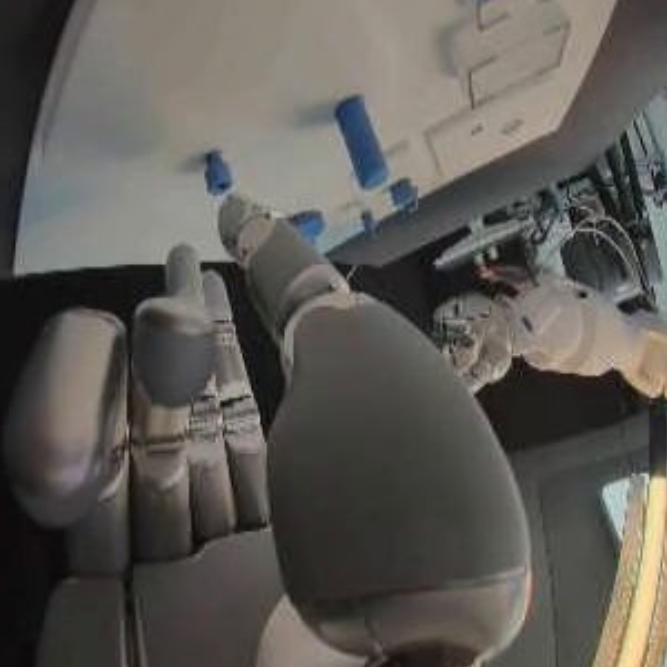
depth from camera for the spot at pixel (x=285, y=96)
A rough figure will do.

5 in

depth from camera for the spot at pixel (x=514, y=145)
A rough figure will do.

12 in

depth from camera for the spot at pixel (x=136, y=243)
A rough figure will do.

7 in

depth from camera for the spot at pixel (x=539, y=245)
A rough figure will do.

54 in

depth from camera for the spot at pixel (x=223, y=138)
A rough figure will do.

5 in

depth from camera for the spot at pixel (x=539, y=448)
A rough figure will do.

91 in

